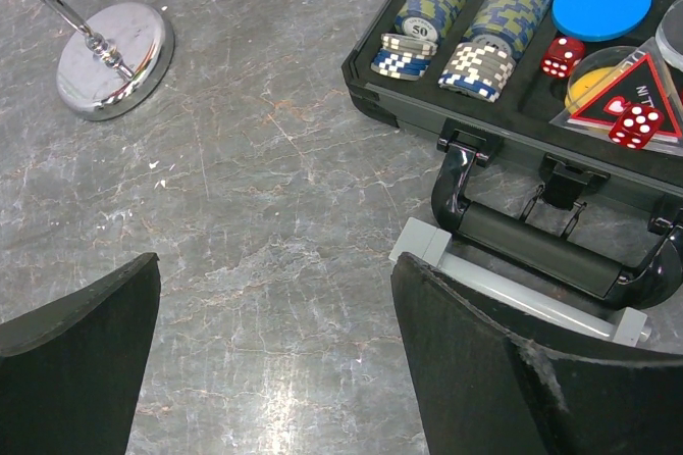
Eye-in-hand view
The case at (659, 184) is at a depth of 9.0 inches.
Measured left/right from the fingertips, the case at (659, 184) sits 7.8 inches right.
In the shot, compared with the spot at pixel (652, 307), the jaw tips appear higher.
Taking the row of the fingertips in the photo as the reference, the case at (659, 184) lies above it.
